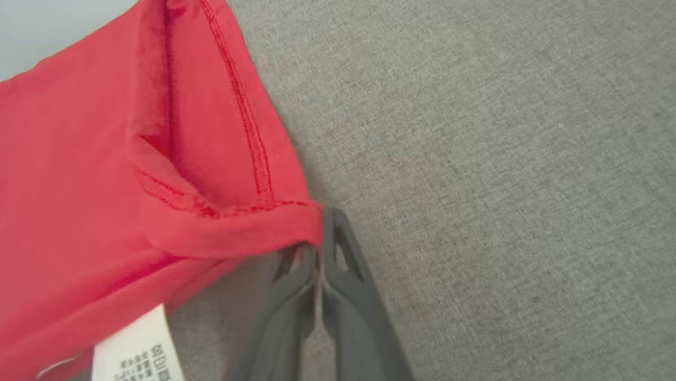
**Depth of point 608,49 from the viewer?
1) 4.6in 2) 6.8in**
2

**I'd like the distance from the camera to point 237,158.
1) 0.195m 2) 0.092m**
1

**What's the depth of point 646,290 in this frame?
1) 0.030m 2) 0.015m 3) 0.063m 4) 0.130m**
4

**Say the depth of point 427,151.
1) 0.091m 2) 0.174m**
2

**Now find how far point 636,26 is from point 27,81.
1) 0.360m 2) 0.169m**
1

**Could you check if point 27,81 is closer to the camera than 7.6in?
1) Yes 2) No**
2

